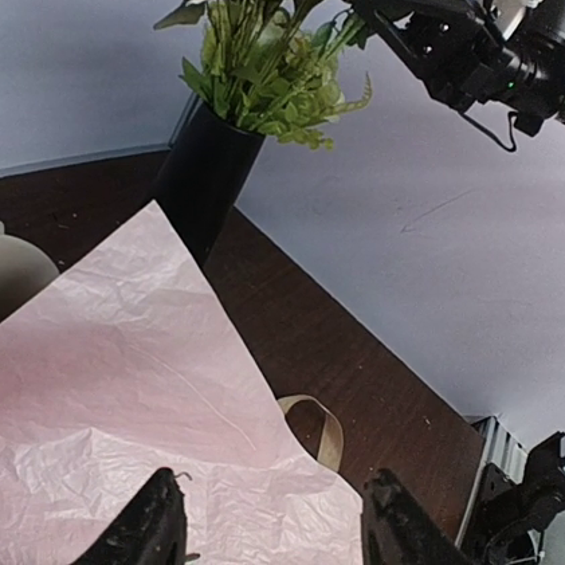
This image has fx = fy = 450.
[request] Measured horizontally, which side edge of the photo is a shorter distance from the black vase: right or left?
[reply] Left
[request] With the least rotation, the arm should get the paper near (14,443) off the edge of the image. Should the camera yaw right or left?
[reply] Right
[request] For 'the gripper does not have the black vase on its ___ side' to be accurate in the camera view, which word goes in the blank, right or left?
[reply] Right
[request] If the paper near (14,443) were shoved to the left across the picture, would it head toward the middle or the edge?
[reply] The edge
